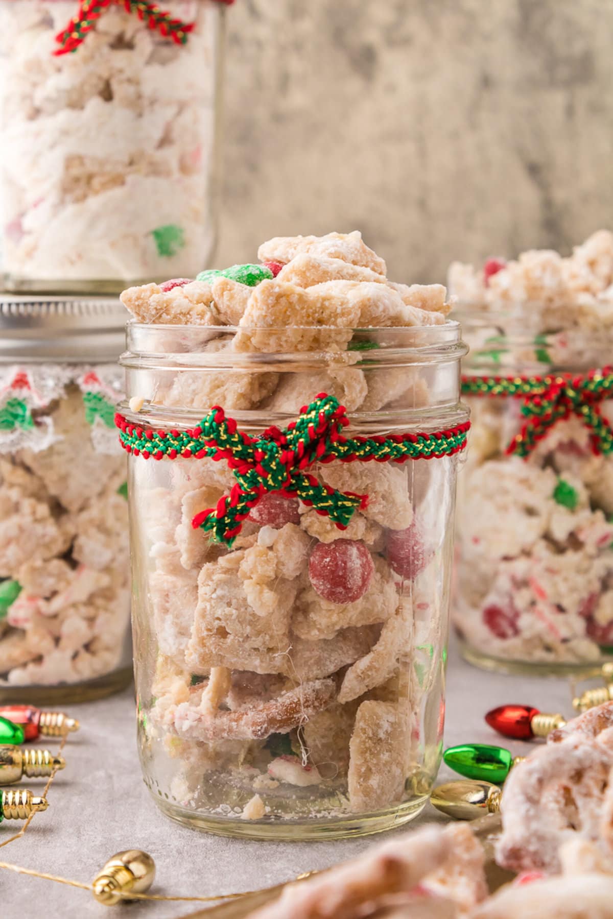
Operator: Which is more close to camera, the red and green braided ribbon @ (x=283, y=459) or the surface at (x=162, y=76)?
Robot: It's the red and green braided ribbon @ (x=283, y=459).
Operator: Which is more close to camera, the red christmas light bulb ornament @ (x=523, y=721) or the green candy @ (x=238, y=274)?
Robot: It's the green candy.
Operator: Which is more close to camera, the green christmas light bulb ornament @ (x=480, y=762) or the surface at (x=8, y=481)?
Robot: It's the green christmas light bulb ornament @ (x=480, y=762).
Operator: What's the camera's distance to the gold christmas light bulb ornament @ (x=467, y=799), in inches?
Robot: Approximately 17.1 inches.
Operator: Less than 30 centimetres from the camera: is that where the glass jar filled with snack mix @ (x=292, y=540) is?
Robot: Nope
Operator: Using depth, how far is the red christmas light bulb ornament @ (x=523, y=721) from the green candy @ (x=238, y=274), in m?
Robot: About 0.164 metres apart.
